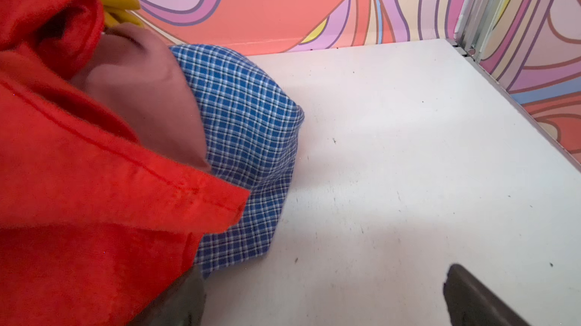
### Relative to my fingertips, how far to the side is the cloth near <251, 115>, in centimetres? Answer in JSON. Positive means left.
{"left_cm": 4.2}

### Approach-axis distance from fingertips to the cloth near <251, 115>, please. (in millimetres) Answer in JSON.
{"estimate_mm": 85}

